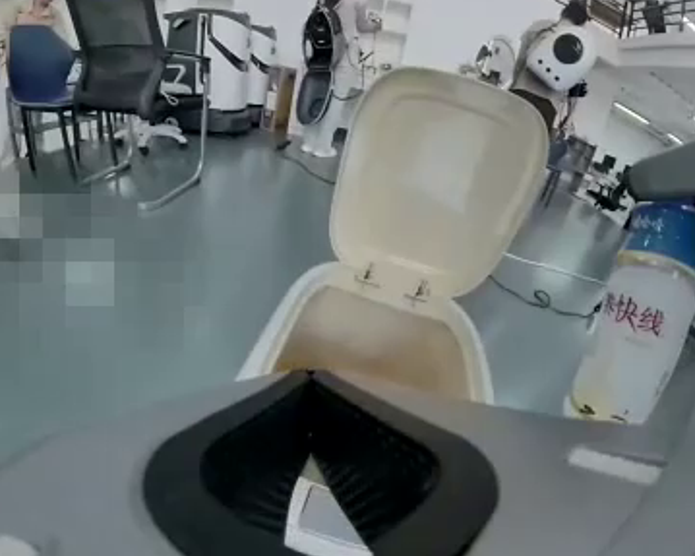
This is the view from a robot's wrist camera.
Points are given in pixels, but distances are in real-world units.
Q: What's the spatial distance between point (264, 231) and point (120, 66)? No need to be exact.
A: 36 in
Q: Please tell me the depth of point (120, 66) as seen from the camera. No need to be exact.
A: 30 in
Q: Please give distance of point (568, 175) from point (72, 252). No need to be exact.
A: 260 in
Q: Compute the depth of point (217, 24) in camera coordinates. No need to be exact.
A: 63 in
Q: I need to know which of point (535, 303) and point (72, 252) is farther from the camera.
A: point (535, 303)
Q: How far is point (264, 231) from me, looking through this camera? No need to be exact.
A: 45 in
